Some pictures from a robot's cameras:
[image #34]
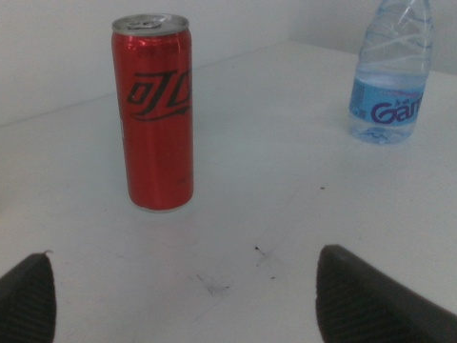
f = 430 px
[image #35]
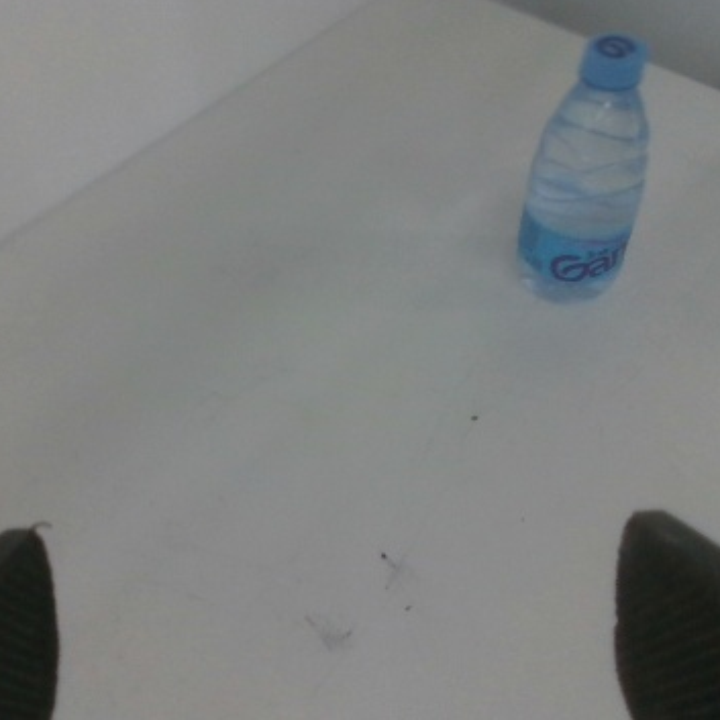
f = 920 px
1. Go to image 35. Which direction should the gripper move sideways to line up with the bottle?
right
